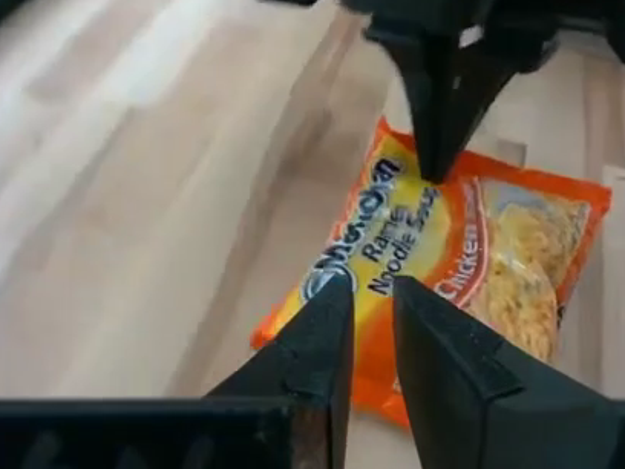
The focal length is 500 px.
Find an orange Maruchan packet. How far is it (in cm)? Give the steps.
Location: (487, 233)
Opposite edges: (329, 241), (557, 326)
Apparent size = √((557 - 329)² + (326 - 241)²) = 243 px
Real size ≈ 9.6 cm
Distance from the camera = focal length × real size / apparent size = 500 × 9.6 / 243 = 19.8 cm
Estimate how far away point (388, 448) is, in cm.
19.4
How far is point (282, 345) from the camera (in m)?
0.07
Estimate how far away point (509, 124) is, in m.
0.29
